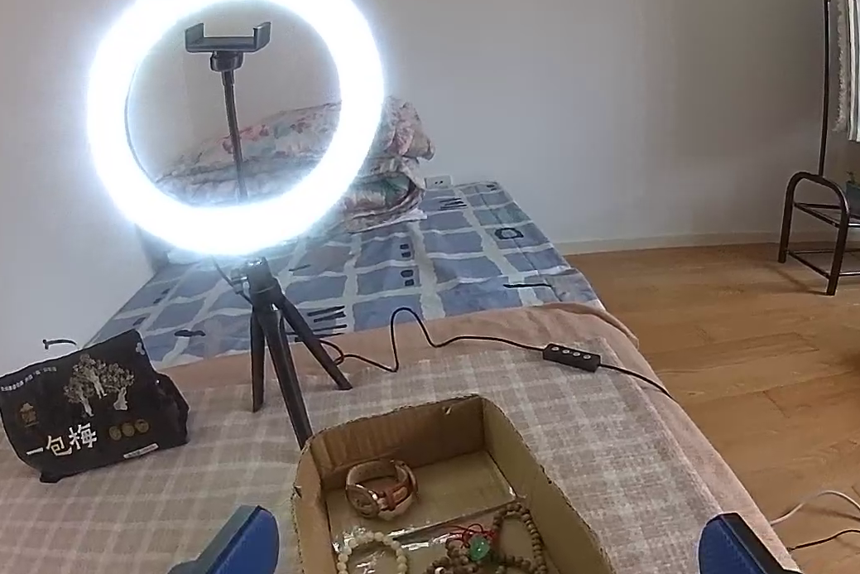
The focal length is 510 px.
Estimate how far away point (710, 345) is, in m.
1.238
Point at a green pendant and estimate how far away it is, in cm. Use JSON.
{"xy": [478, 548], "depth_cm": 36.0}
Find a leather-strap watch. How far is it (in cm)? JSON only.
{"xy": [384, 488], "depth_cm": 42.8}
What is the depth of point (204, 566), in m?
0.083
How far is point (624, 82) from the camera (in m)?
1.552
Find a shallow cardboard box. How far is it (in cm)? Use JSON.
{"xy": [588, 536], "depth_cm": 30.5}
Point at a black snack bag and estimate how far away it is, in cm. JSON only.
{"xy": [87, 407], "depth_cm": 44.4}
